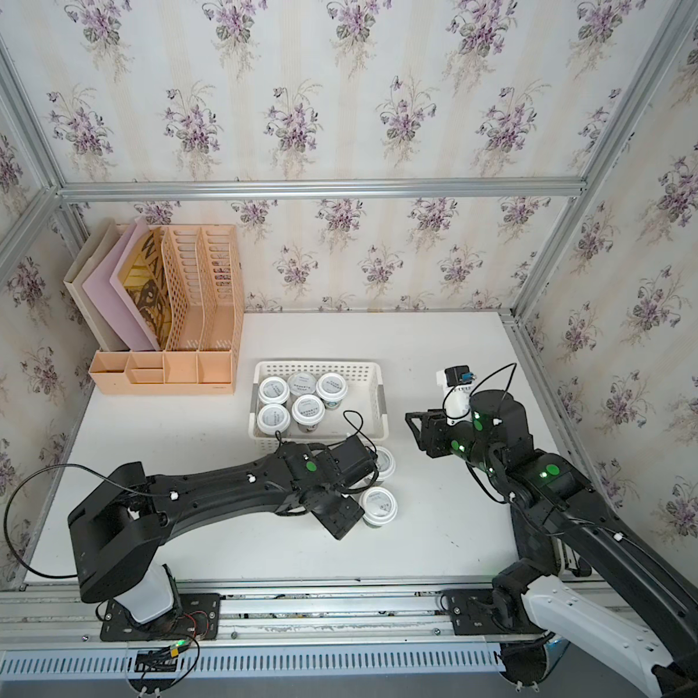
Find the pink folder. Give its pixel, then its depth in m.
(102, 284), 0.885 m
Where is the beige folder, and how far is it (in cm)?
(104, 238), 95.5 cm
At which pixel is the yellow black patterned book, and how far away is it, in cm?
(143, 278), 99.5 cm
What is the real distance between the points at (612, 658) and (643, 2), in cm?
102.6
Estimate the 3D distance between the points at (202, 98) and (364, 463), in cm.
76.6
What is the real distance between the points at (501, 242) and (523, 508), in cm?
79.9
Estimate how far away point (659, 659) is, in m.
0.47
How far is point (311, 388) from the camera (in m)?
0.99
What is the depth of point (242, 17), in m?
0.76
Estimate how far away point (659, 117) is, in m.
0.80
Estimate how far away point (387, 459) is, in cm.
86.6
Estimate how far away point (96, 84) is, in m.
0.82
